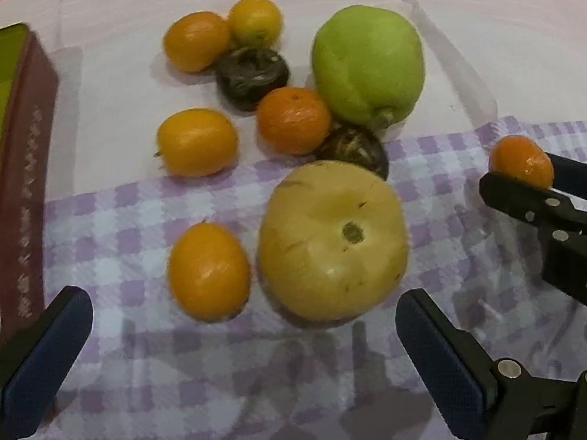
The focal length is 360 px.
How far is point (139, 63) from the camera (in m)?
0.227
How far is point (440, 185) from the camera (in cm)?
18.9
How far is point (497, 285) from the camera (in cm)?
16.3
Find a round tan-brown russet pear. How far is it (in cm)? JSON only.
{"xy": [333, 233], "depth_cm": 13.2}
